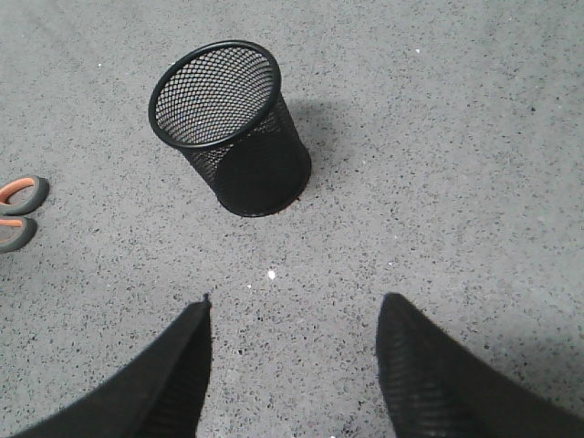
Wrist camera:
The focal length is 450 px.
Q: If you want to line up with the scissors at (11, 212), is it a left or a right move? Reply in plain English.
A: With respect to the fingers, the scissors at (11, 212) is located on the left.
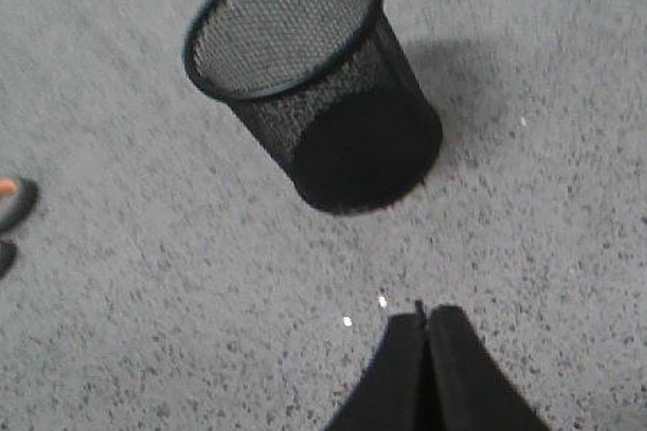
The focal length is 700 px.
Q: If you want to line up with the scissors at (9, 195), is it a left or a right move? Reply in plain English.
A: With respect to the fingers, the scissors at (9, 195) is located on the left.
